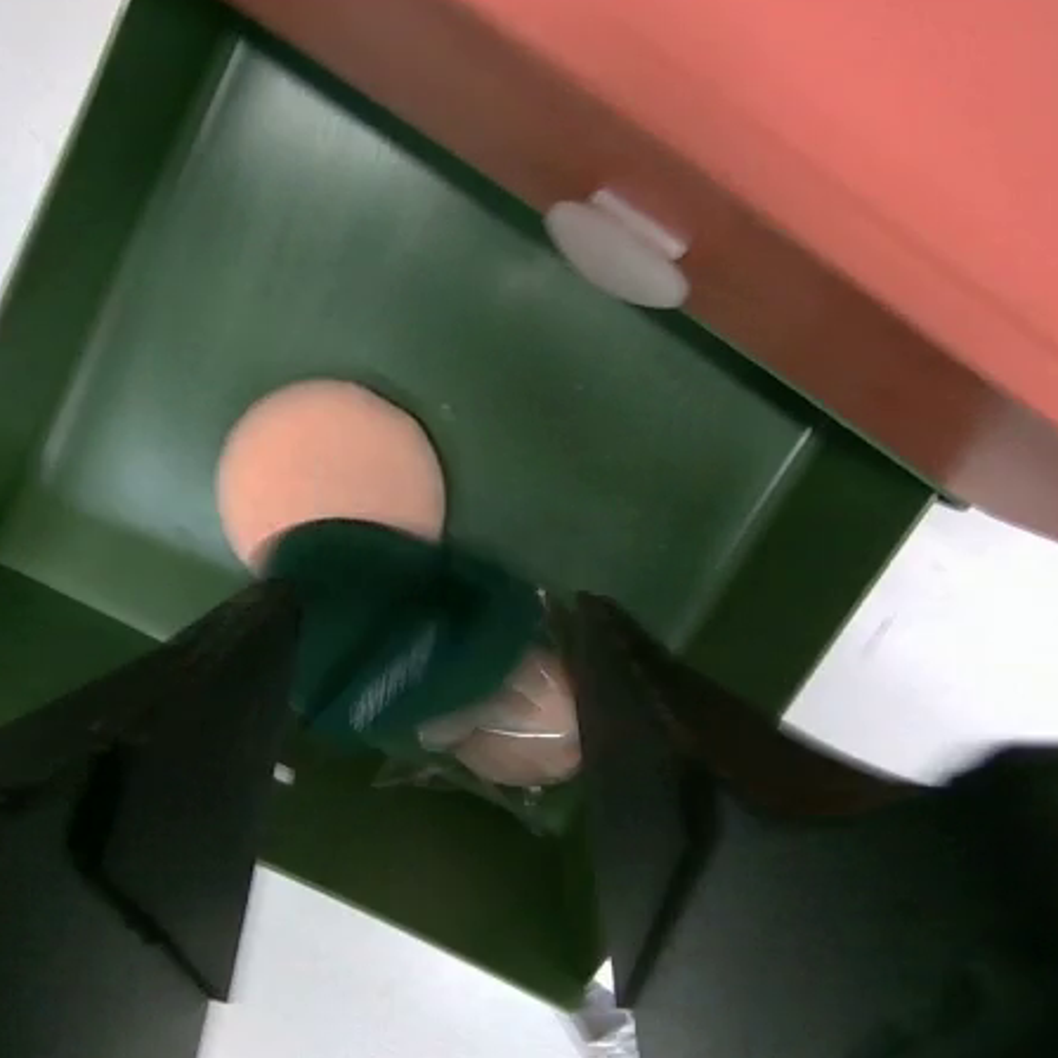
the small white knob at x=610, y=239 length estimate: 22 millimeters.
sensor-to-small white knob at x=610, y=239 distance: 126 millimeters.
